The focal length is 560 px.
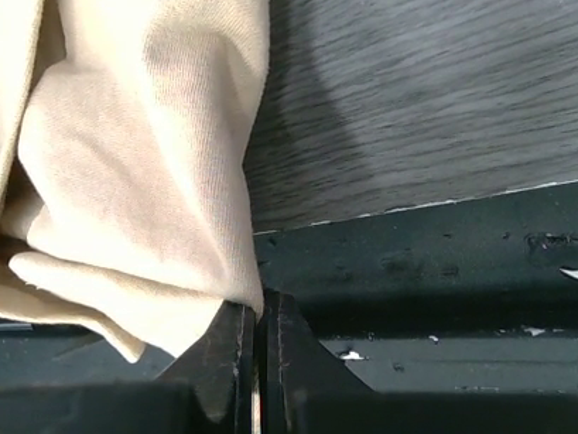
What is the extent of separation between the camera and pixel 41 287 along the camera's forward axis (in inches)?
7.86

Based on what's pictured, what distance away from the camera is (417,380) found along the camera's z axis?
0.19 meters

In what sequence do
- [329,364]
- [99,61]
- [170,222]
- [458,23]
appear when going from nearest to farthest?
[329,364]
[458,23]
[170,222]
[99,61]

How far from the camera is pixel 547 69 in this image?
13.3cm

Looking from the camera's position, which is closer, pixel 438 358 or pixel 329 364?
pixel 329 364

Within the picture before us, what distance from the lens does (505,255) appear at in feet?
0.53

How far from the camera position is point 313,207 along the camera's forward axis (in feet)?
0.60

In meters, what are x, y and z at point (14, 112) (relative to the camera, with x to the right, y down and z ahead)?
(-0.094, -0.036, 0.188)

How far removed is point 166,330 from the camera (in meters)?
0.17

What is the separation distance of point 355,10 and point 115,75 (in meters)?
0.08

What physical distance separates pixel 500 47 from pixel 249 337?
9.1 cm

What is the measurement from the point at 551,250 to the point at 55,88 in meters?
0.16

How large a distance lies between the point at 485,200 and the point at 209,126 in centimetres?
8.0

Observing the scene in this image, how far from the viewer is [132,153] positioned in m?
0.17

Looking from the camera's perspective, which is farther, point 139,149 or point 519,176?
point 139,149

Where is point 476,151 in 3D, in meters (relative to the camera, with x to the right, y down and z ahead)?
(0.050, -0.017, 0.148)

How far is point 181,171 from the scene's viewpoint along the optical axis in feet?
0.49

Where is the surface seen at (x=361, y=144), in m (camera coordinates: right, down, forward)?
(0.021, -0.021, 0.165)

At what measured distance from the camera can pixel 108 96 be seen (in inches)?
6.87

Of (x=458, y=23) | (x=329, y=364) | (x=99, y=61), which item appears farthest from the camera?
(x=99, y=61)

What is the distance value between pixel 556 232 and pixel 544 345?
33 mm

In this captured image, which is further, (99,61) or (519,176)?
(99,61)

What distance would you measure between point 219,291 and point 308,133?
0.06 m
